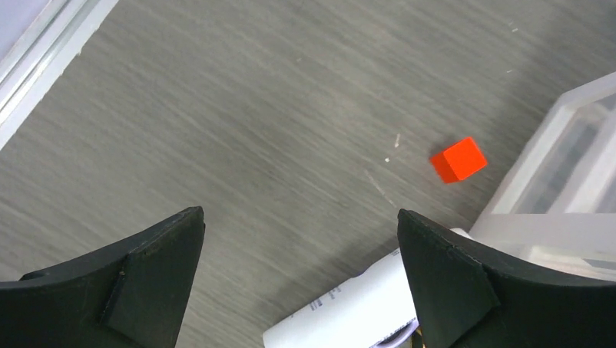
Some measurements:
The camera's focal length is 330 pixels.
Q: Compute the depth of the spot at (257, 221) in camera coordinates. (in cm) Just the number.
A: 24.3
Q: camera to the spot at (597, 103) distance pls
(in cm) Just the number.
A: 23.8
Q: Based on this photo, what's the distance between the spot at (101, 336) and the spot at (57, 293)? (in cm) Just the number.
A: 1.9
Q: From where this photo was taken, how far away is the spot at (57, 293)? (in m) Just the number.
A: 0.061
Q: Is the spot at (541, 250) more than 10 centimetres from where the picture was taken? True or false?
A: True
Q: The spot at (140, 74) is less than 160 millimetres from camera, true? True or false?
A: False
